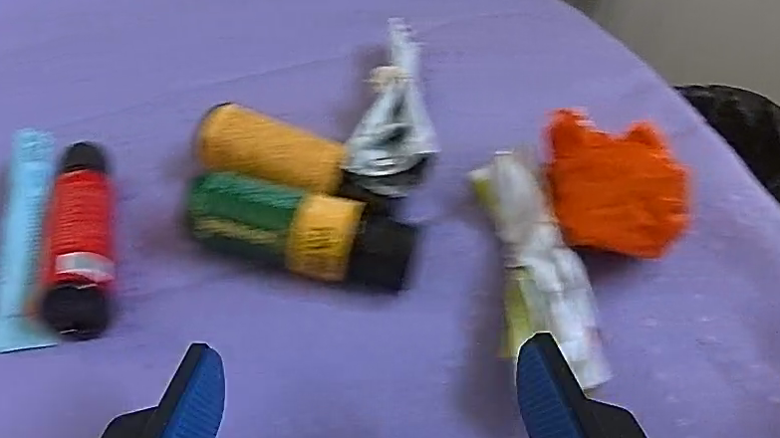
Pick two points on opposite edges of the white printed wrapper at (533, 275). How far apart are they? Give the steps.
True size ≈ 2.2 cm
Edge pixels: (505, 281), (583, 265)
Size in the image = sqrt((583 - 505)^2 + (281 - 265)^2) = 80 px
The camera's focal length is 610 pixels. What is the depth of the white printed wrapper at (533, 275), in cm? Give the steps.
Distance = focal length * true size / size in the image = 610 * 2.2 / 80 = 16.8 cm
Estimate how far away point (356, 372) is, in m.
0.155
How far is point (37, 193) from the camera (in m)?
0.181
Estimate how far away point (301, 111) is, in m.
0.233
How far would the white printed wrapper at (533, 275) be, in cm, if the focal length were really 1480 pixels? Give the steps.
Distance = focal length * true size / size in the image = 1480 * 2.2 / 80 = 40.7 cm
